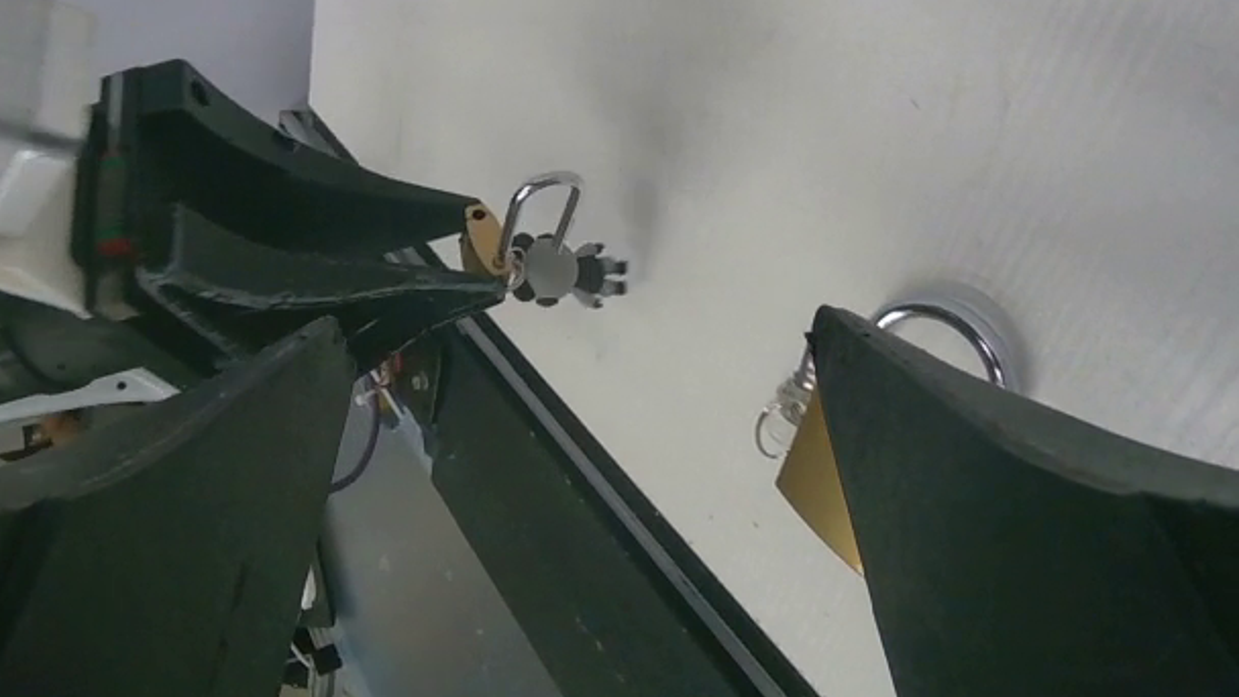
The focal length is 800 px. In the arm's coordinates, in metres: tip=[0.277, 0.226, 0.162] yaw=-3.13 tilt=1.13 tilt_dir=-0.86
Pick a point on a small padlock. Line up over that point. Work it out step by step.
Small padlock: pixel (481, 237)
Spot straight below the gripper: (991, 254)
Offset right in the image: about -0.136 m
Offset up in the image: about 0.000 m
Image right, in the arm's axes = (cos(yaw), sin(yaw)) = (cos(-3.13), sin(-3.13)) = (-1.000, -0.012)
Image up, in the arm's axes = (-sin(yaw), cos(yaw)) = (0.012, -1.000)
Move = offset right * image right + offset up * image up = -0.136 * (-1.000, -0.012) + 0.000 * (0.012, -1.000) = (0.136, 0.002) m
Target = tip + move = (0.277, 0.226) + (0.136, 0.002) = (0.413, 0.228) m
Length of the move = sqrt(0.136^2 + 0.002^2) = 0.136 m
Lined up already (within 0.02 m)? 0.136 >= 0.02, so no
